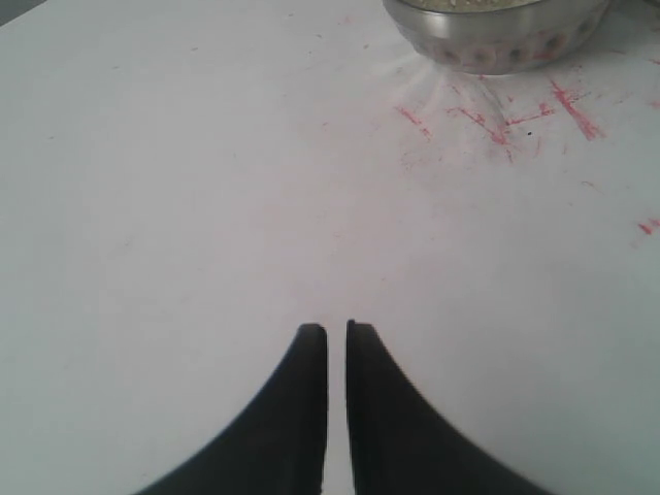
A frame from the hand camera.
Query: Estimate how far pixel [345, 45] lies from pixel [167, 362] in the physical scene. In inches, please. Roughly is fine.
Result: 12
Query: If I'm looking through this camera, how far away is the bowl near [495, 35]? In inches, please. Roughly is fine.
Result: 12
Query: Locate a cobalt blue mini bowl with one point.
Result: cobalt blue mini bowl not visible
